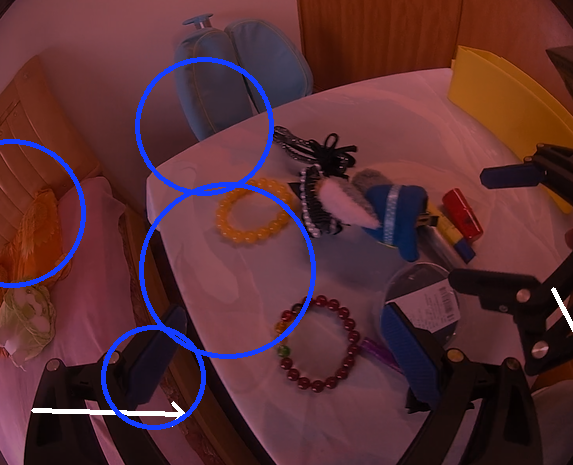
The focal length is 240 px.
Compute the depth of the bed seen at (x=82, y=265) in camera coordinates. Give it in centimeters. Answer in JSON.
{"result_cm": 47.7}
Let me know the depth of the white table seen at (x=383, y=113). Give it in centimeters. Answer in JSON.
{"result_cm": 30.7}
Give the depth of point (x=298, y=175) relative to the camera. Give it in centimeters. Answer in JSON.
{"result_cm": 25.3}
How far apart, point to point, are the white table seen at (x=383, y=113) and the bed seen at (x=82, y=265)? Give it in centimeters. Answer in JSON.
{"result_cm": 77.4}
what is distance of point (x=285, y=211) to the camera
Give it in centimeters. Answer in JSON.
{"result_cm": 22.3}
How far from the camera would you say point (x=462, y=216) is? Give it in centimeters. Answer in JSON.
{"result_cm": 18.6}
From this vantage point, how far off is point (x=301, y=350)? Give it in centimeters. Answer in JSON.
{"result_cm": 16.6}
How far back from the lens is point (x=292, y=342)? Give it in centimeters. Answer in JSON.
{"result_cm": 17.0}
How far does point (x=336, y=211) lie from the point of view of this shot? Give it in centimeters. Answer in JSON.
{"result_cm": 17.5}
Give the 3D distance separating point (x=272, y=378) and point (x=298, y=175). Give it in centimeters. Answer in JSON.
{"result_cm": 19.8}
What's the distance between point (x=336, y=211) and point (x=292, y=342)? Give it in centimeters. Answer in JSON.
{"result_cm": 10.4}
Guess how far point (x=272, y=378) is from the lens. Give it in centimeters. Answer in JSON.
{"result_cm": 15.6}
